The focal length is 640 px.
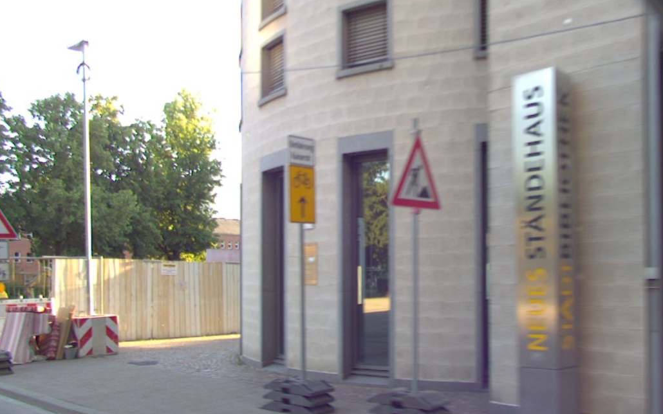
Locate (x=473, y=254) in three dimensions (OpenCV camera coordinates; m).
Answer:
(1.78, 0.58, 7.96)

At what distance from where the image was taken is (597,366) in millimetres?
5734

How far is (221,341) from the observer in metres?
16.8

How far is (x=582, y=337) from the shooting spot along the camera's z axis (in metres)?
5.77

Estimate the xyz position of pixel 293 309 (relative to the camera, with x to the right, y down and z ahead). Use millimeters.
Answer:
(-548, 1462, 9364)

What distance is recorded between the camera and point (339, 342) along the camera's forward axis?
8680 mm

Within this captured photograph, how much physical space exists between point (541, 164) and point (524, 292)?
3.76 ft

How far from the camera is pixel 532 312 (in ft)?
20.3

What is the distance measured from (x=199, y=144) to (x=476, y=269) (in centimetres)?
6649

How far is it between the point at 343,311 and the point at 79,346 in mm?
6249

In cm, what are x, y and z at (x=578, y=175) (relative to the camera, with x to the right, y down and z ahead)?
(234, -29, 600)

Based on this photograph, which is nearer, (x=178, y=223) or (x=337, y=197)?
(x=337, y=197)

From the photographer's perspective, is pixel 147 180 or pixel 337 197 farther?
pixel 147 180

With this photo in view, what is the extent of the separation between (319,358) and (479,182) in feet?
10.6

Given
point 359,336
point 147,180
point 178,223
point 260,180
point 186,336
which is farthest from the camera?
point 178,223

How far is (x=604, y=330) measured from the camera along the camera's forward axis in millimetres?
5725

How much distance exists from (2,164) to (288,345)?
136ft

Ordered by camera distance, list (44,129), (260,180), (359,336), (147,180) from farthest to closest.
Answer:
(147,180) > (44,129) > (260,180) > (359,336)

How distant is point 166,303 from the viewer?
668 inches

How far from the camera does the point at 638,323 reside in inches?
216

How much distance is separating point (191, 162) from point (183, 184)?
288cm

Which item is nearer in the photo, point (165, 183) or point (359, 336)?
point (359, 336)

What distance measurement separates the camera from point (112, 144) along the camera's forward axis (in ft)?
204
